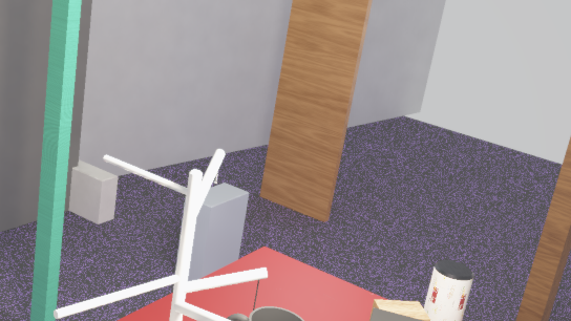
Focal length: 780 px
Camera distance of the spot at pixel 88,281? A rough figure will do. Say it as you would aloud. Two hundred eighty centimetres.
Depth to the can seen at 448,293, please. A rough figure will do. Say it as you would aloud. One hundred twenty-eight centimetres.
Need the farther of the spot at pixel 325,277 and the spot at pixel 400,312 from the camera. The spot at pixel 325,277.
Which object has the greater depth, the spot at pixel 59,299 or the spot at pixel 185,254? The spot at pixel 59,299.
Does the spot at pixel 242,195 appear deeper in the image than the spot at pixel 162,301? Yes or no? Yes.
